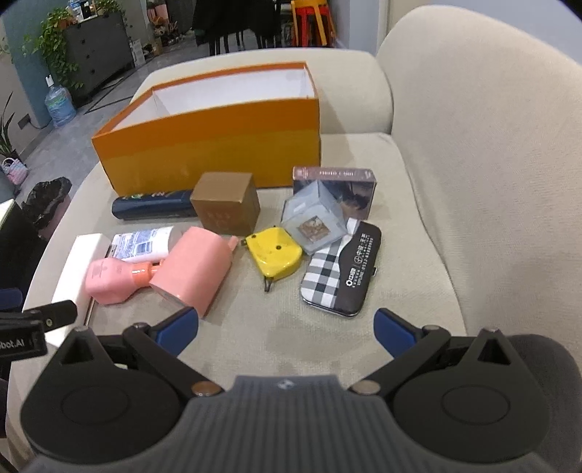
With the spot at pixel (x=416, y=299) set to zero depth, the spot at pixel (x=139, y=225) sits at 3in.
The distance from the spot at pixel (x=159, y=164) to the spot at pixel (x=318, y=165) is 7in.
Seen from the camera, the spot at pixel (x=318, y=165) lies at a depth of 12in.
